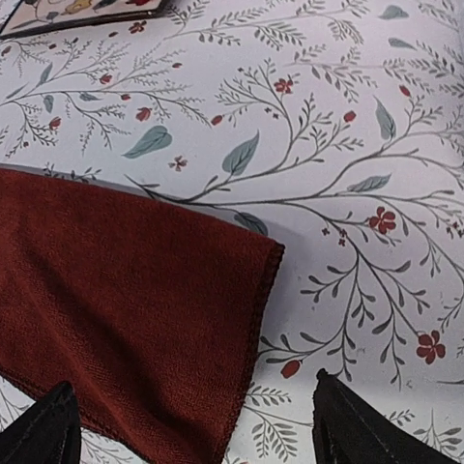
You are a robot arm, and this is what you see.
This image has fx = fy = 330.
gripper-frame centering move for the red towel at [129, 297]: 36 mm left, 22 mm down.
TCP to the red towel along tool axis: 82 mm.
